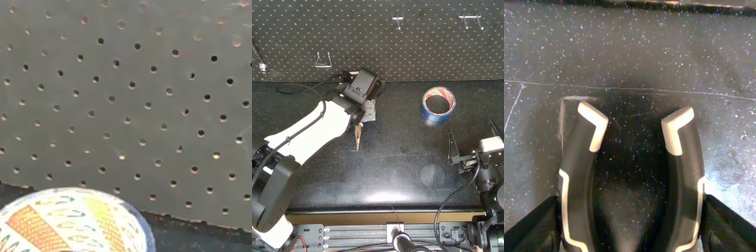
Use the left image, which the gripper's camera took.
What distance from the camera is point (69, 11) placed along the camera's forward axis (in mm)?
319

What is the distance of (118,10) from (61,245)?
0.526 feet

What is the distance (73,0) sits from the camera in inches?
12.48

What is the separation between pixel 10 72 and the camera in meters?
0.338

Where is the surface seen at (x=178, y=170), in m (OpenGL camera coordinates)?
(0.038, -0.032, -0.331)

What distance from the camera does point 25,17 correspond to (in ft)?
1.068

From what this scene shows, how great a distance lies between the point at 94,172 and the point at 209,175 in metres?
0.084

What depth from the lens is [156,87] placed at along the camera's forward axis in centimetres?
32.0

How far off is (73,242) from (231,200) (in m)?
0.117

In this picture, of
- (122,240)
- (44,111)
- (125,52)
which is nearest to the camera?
(122,240)

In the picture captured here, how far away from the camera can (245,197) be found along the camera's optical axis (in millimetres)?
327

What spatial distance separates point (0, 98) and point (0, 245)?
13.0cm

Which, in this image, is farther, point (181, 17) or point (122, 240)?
point (181, 17)

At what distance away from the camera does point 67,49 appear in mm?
326

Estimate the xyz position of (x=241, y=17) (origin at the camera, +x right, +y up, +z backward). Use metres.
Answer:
(0.077, 0.072, -0.299)

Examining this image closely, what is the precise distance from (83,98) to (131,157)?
0.055 metres

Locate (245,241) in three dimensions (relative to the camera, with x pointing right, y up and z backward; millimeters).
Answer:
(85, -81, -323)

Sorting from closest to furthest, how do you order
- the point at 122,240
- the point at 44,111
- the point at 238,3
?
1. the point at 122,240
2. the point at 238,3
3. the point at 44,111

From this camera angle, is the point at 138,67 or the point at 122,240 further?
the point at 138,67

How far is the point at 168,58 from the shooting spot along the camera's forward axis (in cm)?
31.4

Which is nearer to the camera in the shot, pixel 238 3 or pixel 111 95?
pixel 238 3

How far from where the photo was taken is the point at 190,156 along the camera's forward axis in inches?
12.89

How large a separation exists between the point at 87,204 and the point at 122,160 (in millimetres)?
72
